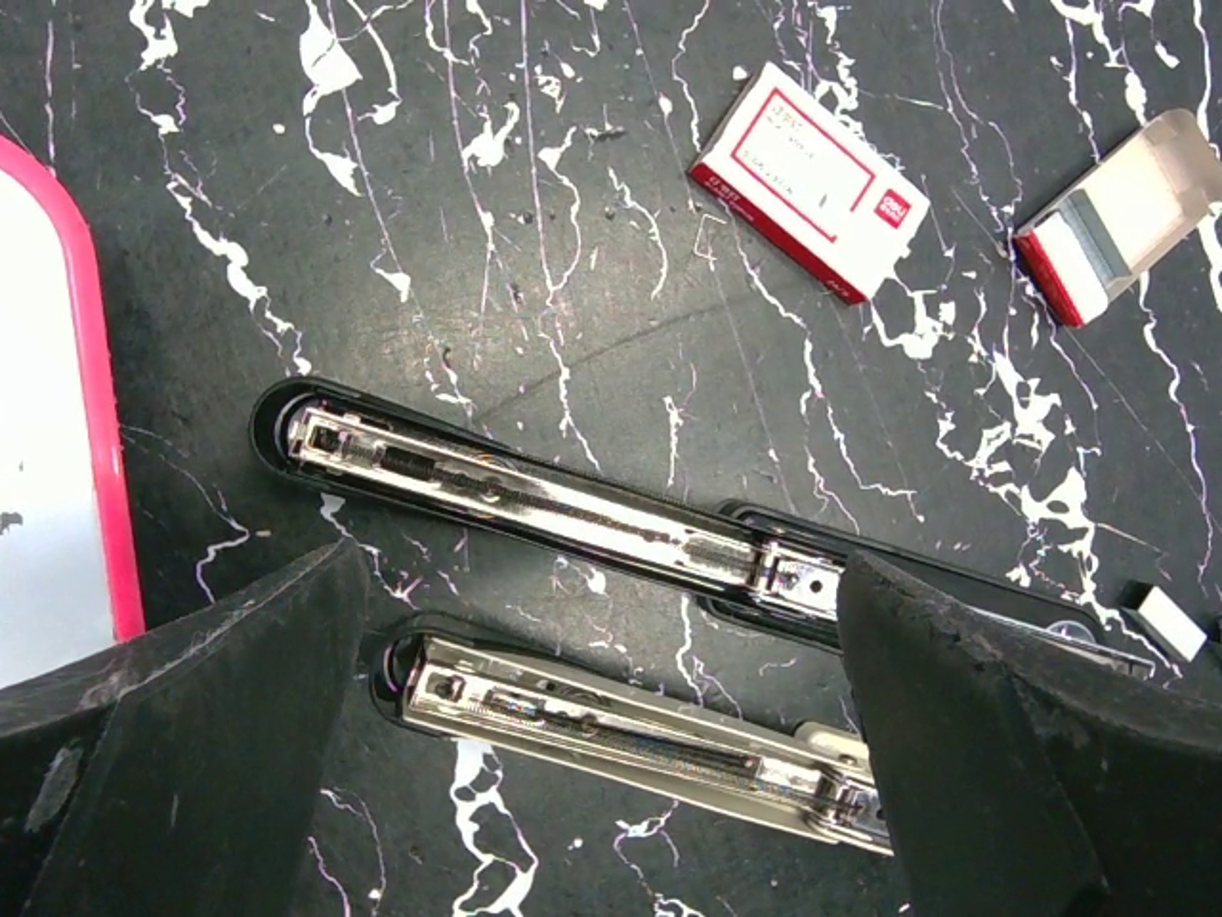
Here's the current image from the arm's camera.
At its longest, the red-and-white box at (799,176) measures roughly 0.069 m.
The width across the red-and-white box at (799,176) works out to 0.042 m.
